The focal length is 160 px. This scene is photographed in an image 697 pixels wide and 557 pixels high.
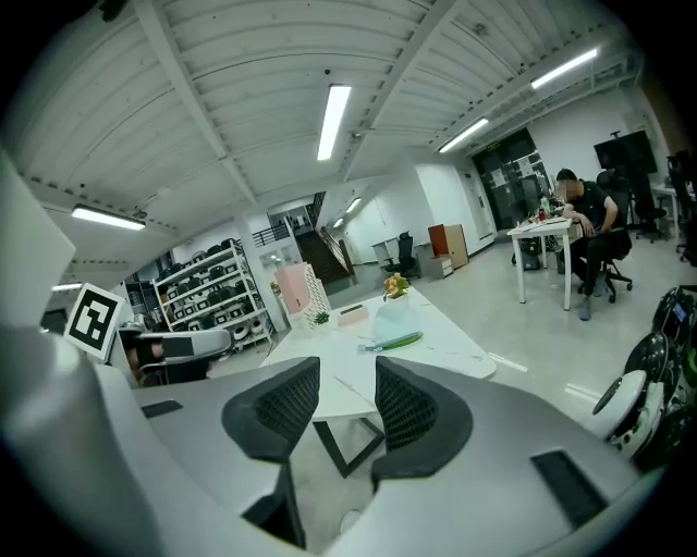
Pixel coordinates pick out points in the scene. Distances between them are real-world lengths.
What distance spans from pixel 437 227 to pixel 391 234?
145.4cm

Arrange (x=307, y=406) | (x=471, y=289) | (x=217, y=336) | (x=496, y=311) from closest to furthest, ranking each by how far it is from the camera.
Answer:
(x=307, y=406) < (x=217, y=336) < (x=496, y=311) < (x=471, y=289)

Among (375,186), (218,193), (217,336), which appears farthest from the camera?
(375,186)

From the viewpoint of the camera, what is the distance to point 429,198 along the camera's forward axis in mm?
2998

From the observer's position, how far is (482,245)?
11.109 ft

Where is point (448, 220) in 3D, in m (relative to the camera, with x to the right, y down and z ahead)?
(2.183, -1.187, 3.103)

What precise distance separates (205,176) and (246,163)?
672 mm

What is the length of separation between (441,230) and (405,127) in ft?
6.63

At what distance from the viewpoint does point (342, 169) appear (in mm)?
3182

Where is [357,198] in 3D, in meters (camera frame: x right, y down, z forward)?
(0.324, -2.222, 4.470)

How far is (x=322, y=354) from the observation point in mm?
521

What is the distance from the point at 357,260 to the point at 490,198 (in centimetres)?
425.1

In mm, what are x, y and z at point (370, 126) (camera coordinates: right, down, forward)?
(351, -2149, 1873)

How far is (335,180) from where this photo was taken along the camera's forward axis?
3402mm

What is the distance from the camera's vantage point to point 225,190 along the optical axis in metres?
2.36

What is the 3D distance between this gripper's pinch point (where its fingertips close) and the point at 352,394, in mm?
290

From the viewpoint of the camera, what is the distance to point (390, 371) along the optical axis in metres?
0.08

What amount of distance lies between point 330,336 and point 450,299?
6.567ft

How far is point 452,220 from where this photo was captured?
313.5 cm

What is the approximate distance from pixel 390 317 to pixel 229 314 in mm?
3362

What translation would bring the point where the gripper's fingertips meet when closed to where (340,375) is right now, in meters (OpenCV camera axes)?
(-0.009, 0.207, 0.278)

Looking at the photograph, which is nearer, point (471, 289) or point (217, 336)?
point (217, 336)

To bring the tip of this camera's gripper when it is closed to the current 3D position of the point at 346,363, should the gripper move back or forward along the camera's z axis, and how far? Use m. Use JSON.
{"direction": "forward", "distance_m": 0.322}

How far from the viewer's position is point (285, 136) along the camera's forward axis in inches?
70.75

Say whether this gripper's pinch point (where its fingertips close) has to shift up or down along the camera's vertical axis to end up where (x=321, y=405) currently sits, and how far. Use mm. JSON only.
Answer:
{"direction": "down", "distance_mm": 231}

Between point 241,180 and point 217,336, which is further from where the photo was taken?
point 241,180

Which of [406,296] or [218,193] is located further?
[218,193]
